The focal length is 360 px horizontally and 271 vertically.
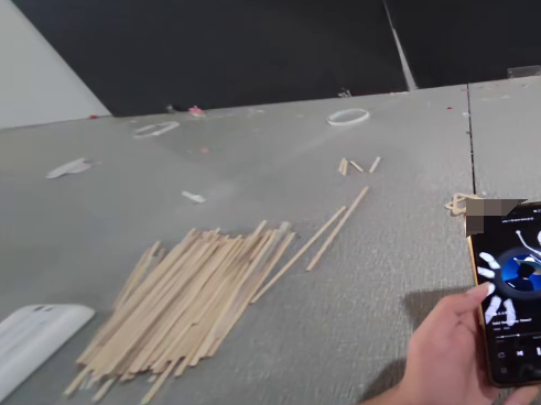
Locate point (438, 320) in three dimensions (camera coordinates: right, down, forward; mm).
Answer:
(88, 99, 211)

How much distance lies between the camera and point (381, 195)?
0.533 meters

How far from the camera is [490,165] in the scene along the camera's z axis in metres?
0.484

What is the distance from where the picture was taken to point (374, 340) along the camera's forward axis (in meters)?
0.342

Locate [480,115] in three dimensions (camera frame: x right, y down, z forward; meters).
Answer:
(0.349, -0.233, 0.630)

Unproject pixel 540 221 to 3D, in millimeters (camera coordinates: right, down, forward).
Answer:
(174, 17, 216)

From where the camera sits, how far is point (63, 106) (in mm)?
1363

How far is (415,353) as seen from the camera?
0.209 metres

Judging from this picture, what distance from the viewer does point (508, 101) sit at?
63.6cm

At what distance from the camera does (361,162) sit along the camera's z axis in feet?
2.075

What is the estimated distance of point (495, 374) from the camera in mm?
204

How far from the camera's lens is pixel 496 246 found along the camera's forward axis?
9.03 inches
